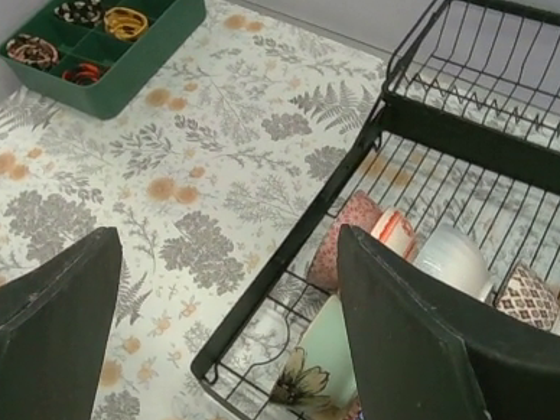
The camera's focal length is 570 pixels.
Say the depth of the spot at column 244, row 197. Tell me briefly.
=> The estimated depth of the spot at column 244, row 197 from the camera is 75.5cm.
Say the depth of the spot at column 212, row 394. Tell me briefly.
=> The estimated depth of the spot at column 212, row 394 from the camera is 58.4cm.
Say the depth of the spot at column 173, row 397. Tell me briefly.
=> The estimated depth of the spot at column 173, row 397 from the camera is 62.5cm.
